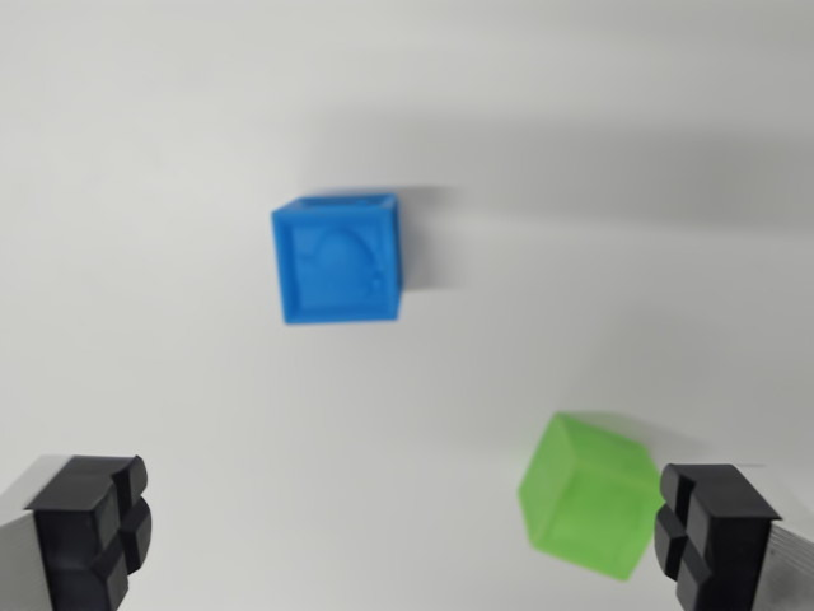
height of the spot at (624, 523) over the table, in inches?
~2.1 inches
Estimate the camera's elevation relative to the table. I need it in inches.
~13.3 inches
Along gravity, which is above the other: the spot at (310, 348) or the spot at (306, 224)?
the spot at (306, 224)
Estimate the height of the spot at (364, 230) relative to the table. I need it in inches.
~1.9 inches
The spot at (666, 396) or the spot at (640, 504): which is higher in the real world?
the spot at (640, 504)
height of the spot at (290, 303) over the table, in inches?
~2.0 inches
